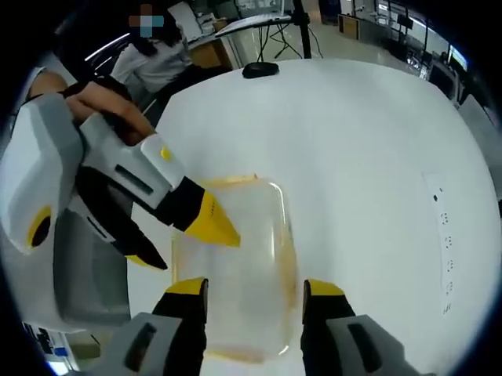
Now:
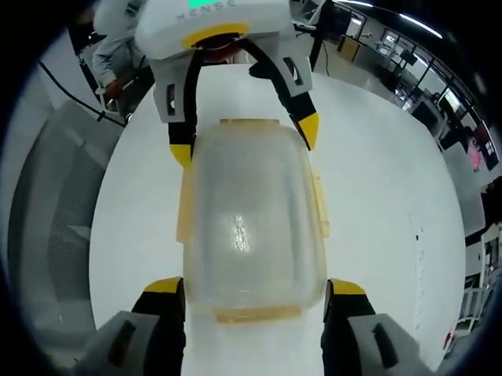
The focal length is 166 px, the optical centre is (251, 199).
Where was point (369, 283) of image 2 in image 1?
[376, 247]
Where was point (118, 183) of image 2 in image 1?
hidden
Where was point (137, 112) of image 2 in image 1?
[158, 130]
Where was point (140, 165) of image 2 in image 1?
hidden
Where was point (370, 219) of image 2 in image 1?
[369, 180]
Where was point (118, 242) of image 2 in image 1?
[150, 227]
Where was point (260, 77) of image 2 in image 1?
[254, 77]
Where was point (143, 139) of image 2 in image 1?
hidden
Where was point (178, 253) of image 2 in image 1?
hidden
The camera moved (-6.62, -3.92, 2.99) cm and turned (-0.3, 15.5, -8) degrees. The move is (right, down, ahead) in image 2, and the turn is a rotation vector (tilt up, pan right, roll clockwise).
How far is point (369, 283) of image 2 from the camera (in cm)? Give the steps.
Match in image 1: (376, 247)
Lens distortion: too large to triangulate
Depth ~ 16.7 cm
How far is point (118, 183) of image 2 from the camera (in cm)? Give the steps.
Match in image 1: hidden, so can't triangulate
Depth ~ 19.8 cm
